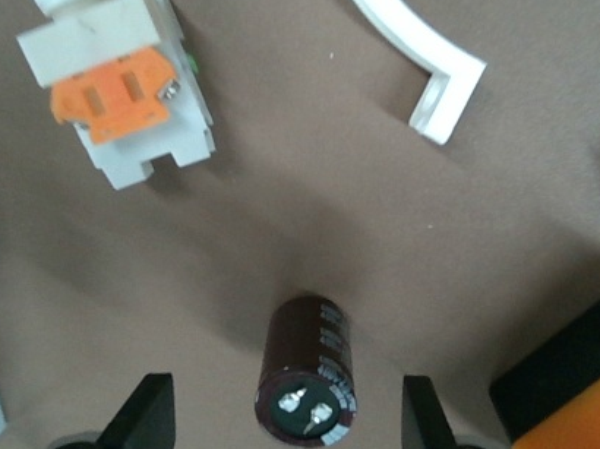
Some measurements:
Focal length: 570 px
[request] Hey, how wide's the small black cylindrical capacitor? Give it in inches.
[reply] I'd estimate 1.1 inches.
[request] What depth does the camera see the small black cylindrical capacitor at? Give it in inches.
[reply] The small black cylindrical capacitor sits about 6.5 inches away.
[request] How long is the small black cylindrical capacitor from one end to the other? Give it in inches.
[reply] Looks like 2.0 inches.
